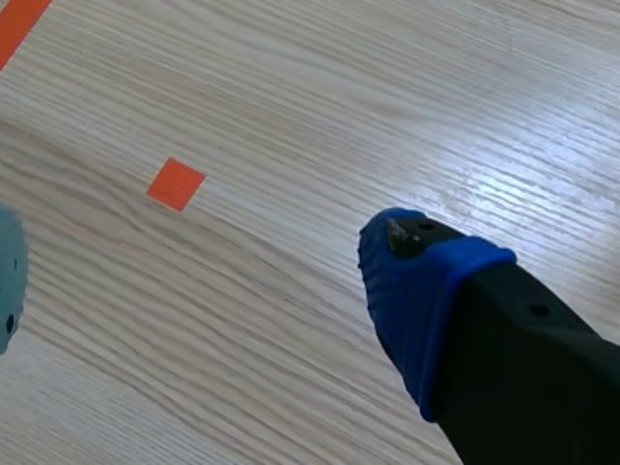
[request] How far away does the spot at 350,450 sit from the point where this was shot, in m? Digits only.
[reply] 0.264
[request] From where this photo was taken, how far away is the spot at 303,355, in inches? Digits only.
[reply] 10.8
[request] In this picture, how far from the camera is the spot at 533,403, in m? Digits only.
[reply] 0.090
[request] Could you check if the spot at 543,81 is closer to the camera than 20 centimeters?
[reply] no
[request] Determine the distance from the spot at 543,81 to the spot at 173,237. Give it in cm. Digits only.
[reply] 18.7
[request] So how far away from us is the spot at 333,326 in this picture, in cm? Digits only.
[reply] 27.9
